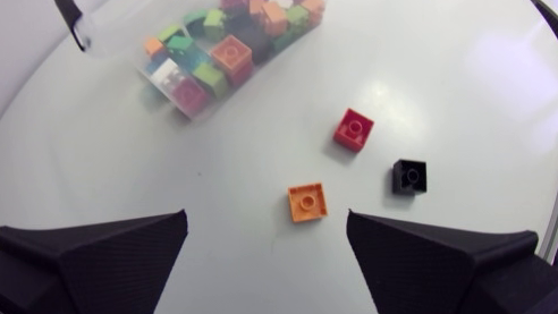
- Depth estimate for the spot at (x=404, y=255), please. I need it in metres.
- 0.07 m
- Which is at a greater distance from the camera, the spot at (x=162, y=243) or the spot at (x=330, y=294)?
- The spot at (x=330, y=294)
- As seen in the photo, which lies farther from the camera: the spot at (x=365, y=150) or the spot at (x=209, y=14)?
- The spot at (x=365, y=150)
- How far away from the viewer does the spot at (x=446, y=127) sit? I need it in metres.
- 0.27 m
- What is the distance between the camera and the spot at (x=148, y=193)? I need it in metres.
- 0.26 m
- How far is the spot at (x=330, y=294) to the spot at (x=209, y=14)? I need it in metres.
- 0.26 m
